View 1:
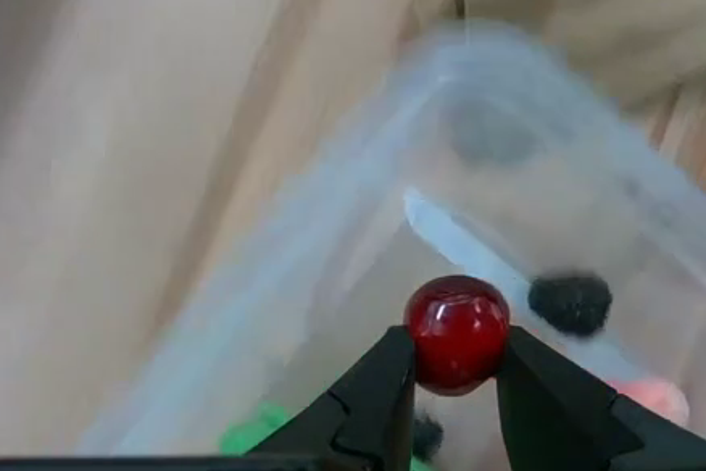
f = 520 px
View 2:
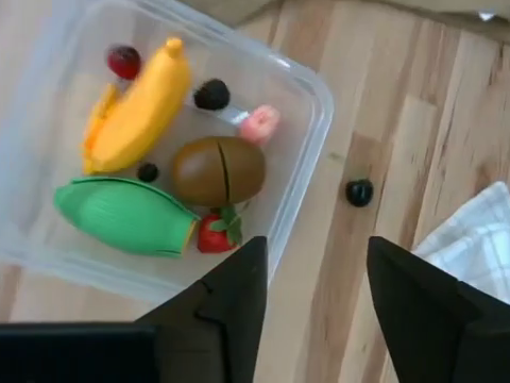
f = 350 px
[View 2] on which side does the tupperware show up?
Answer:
Left
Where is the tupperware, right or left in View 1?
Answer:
Right
